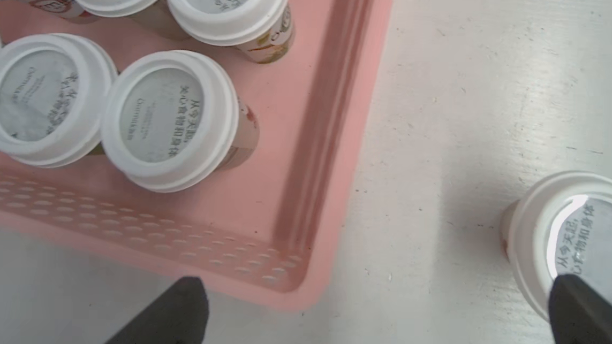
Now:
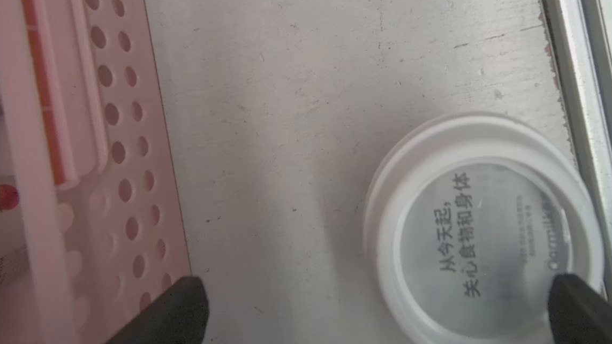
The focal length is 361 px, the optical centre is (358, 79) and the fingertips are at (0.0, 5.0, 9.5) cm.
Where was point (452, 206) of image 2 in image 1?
[578, 223]
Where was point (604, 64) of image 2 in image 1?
out of view
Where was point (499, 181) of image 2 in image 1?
out of view
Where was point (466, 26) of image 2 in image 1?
[577, 137]
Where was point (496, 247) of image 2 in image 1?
[598, 261]
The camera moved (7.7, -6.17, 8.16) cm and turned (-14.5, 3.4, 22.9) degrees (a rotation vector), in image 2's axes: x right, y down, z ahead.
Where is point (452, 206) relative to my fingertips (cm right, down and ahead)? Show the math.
In image 1: (578, 223)
Lens distortion: small
Corrected for the turn = (578, 223) rotated by (14.5, -3.4, -22.9) degrees = (561, 40)
Shift in y = 40 - 206 = -166 px
Pixels from centre = 40 - 79 = -39 px
Depth = (focal length * move down - pixels from centre * move ahead) / shift = (361 * (-6.17) - (-39) * 8.16) / (-166) = (-2227.37 - (-318.24)) / (-166) = -1909.13 / (-166) = 11.5 cm
Right of the camera ≈ 3.0 cm
Down from the camera ≈ 3.8 cm
Offset = (right, down, depth) - fingertips = (3.0, 3.8, 11.5) - (0.0, 5.0, 9.5) = (3.0, -1.2, 2.0) cm
If I closed now, would that point be between the fingertips? no
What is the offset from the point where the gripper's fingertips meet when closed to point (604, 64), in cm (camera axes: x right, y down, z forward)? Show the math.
In image 1: out of view, so can't triangulate
Depth ≈ 17.3 cm
Right of the camera = (x - centre x) * depth / focal length = (604 - 358) * 17.3 / 361 = 11.8 cm
Down from the camera = (y - centre y) * depth / focal length = (64 - 79) * 17.3 / 361 = -0.7 cm
Offset = (right, down, depth) - fingertips = (11.8, -0.7, 17.3) - (0.0, 5.0, 9.5) = (11.8, -5.7, 7.8) cm
If I closed now, would that point be between the fingertips? no
